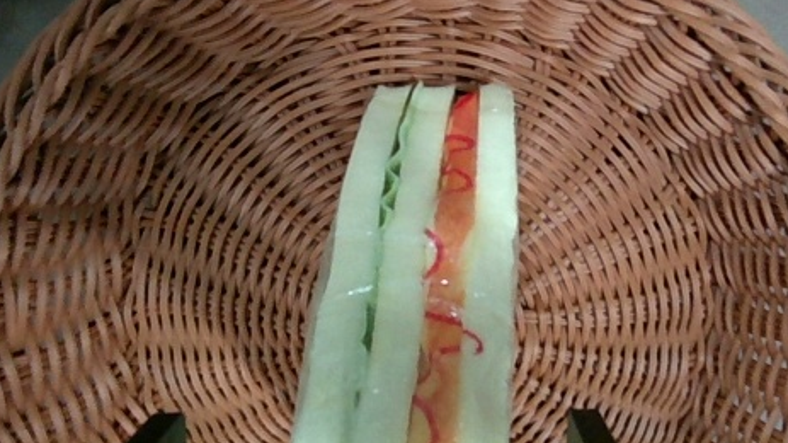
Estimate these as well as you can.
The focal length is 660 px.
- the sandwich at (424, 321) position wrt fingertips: Right by 0.0 inches, up by 0.4 inches, forward by 0.2 inches
